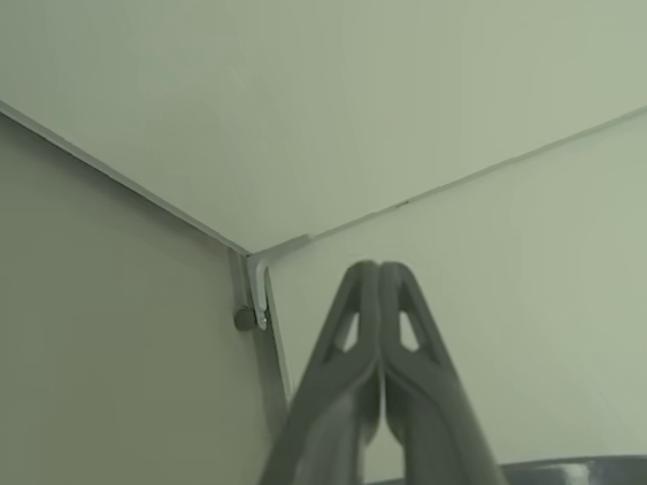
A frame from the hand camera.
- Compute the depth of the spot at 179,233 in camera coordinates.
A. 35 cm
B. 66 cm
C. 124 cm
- C. 124 cm
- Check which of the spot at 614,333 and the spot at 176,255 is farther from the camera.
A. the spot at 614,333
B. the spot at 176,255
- B. the spot at 176,255
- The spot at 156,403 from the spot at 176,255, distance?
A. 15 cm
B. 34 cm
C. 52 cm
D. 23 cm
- B. 34 cm
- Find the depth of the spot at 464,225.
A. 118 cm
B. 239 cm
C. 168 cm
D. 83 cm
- A. 118 cm
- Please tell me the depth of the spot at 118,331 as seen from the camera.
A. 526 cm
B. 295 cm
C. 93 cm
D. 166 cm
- C. 93 cm
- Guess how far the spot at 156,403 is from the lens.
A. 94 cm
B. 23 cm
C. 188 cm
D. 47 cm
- A. 94 cm
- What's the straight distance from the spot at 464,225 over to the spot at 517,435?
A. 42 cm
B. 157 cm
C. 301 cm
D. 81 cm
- A. 42 cm
